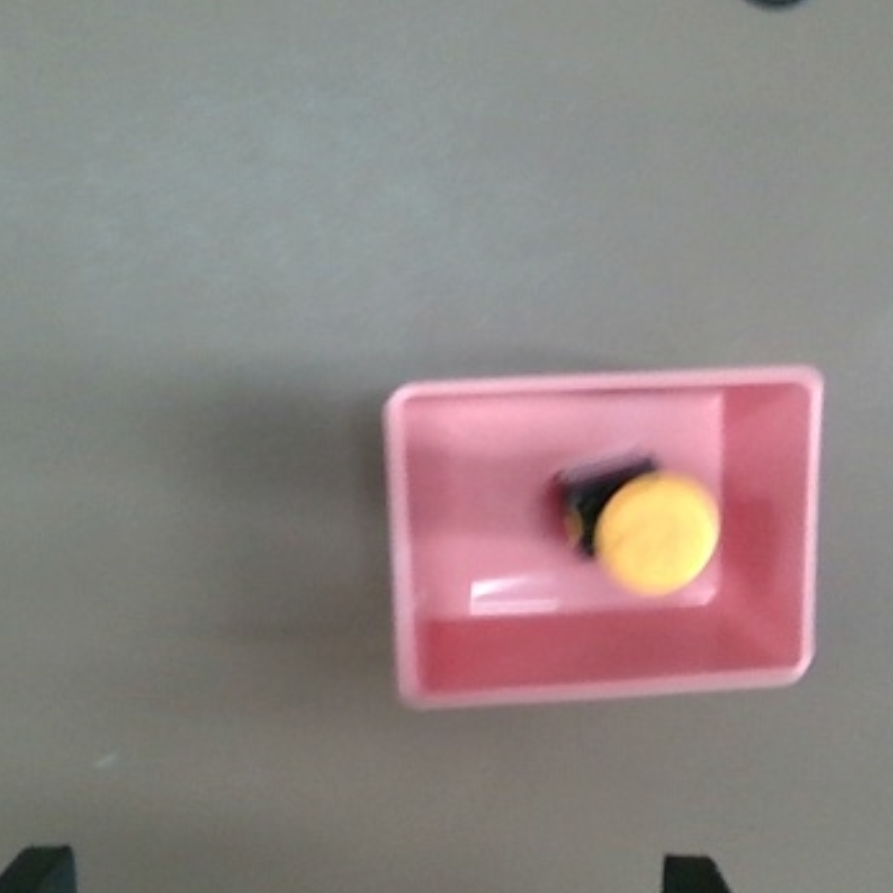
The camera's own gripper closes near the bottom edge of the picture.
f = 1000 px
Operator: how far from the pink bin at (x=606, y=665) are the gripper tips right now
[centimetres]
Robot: 21.6
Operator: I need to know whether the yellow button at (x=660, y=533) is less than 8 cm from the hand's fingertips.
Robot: No
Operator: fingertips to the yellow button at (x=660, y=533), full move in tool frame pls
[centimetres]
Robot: right 8.2, up 3.5, forward 16.4
